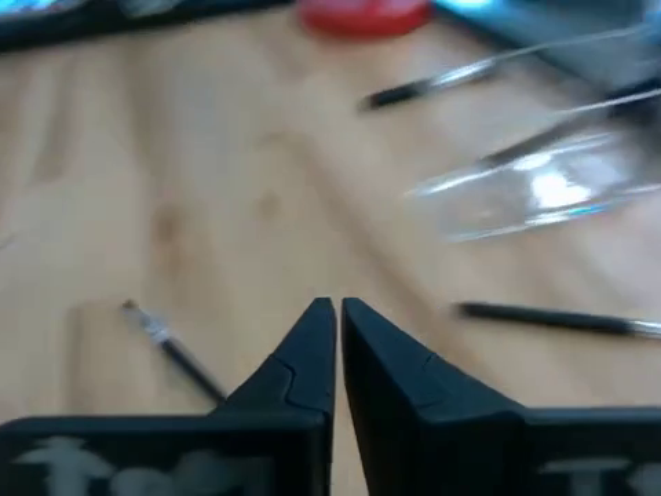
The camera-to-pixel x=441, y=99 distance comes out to 0.39 m.
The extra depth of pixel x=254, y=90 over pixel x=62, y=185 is 0.10 m.
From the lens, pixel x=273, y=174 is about 0.32 m away.
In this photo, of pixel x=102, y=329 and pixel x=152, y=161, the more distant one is pixel x=152, y=161.
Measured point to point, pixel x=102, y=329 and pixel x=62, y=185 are 0.14 m apart.
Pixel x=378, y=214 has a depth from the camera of 0.29 m.
